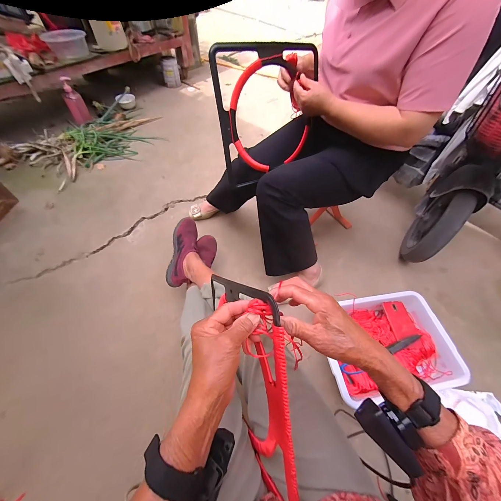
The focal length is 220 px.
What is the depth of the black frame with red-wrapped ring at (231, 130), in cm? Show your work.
Opposite edges: (248, 42), (248, 185)
True size: about 40.8 cm
Size in pixels = 185 - 42 = 143 px
Depth = focal length * true size / size in pixels = 220 * 40.8 / 143 = 62.8 cm
